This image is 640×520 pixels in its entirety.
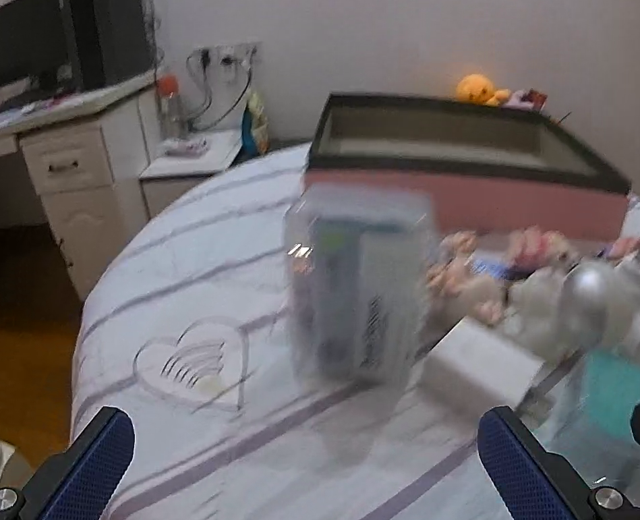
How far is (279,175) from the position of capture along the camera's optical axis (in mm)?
399

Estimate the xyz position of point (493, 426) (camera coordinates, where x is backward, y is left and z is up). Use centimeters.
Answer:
(-9.7, -4.7, -4.3)

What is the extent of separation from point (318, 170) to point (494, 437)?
235 mm

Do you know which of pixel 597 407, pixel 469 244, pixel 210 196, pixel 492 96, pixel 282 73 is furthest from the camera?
pixel 282 73

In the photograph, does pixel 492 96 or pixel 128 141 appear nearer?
pixel 128 141

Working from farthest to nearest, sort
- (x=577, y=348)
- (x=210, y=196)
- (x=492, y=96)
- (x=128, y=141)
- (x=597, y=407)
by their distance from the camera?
1. (x=492, y=96)
2. (x=128, y=141)
3. (x=210, y=196)
4. (x=577, y=348)
5. (x=597, y=407)

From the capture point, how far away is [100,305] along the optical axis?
9.29 inches

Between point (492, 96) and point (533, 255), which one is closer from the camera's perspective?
point (533, 255)

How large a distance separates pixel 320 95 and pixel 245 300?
1310mm

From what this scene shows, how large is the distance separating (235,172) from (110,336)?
0.240 meters

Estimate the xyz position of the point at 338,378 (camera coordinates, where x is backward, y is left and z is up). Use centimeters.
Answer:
(-19.0, -0.9, -5.5)

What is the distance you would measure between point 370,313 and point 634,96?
1832mm

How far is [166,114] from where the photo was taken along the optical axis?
1.315 metres

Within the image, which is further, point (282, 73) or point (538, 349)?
point (282, 73)

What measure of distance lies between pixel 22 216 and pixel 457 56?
6.913ft

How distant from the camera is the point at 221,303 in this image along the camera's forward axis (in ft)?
0.773

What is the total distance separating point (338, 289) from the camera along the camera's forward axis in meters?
0.166

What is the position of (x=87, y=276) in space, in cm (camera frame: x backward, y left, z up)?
(-122.0, 76.7, -4.3)

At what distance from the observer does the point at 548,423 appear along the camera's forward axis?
15.9cm

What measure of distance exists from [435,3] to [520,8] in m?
0.322

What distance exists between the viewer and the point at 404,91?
1373mm

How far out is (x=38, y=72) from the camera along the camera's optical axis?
1170 mm

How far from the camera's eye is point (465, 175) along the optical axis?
0.938ft
